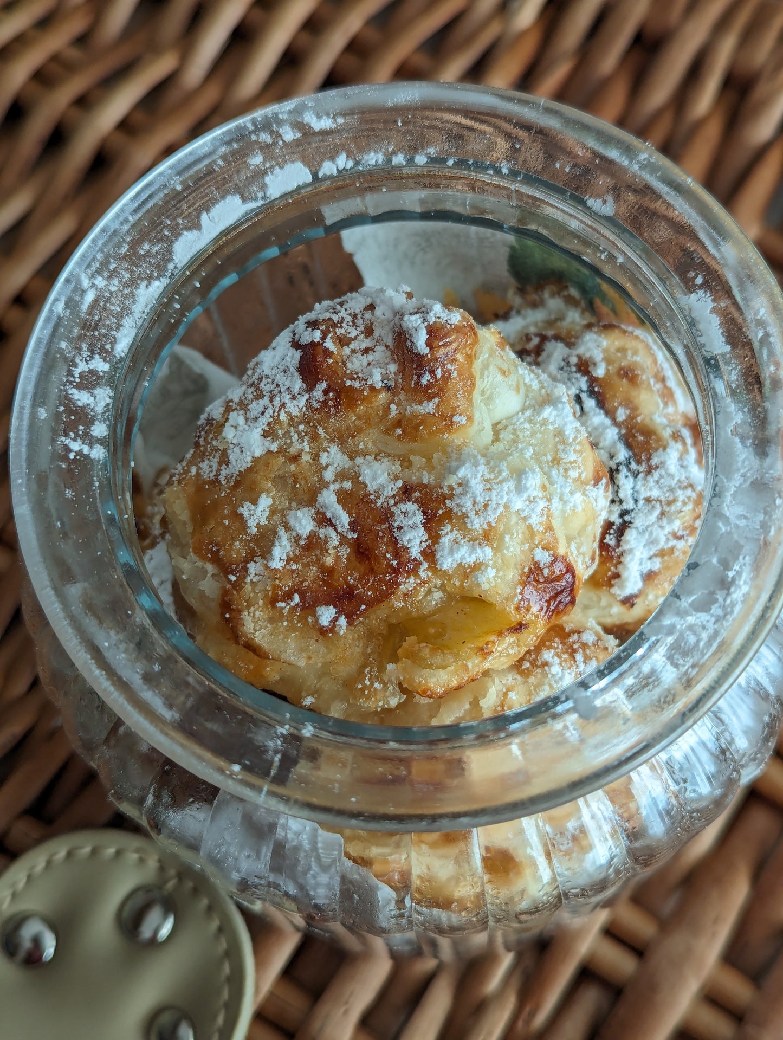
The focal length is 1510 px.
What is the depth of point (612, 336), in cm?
23.3
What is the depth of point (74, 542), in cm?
20.9
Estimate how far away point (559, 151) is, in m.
0.226
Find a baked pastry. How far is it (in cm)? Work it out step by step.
Position in the image: (382, 508)
Edges: (185, 617), (569, 405)
Apparent size = sqrt((569 - 185)^2 + (617 - 405)^2) = 439 px
Physical size: about 6.0 cm
Distance = focal length * physical size / apparent size = 1510 * 6.0 / 439 = 20.6 cm
